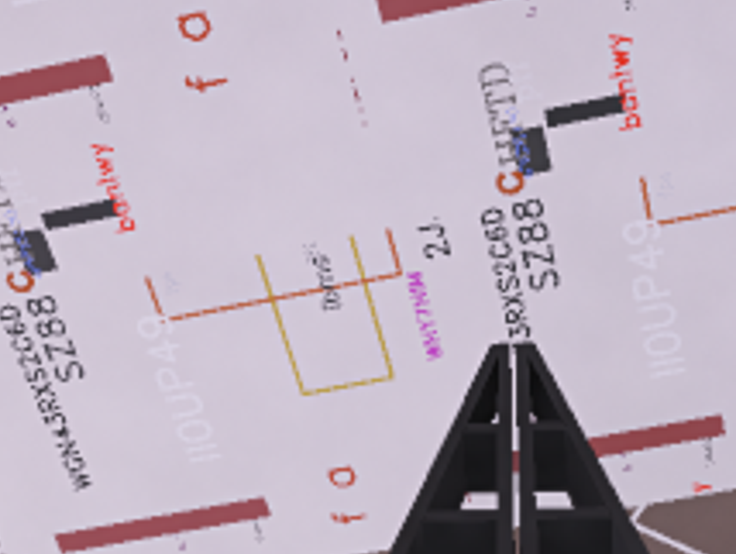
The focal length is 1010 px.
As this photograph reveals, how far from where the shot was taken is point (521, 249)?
0.897 ft

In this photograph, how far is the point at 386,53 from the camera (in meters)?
0.255

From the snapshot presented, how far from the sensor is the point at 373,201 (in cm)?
27.3

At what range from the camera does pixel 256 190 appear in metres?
0.277

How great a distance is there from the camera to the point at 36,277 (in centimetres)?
29.7
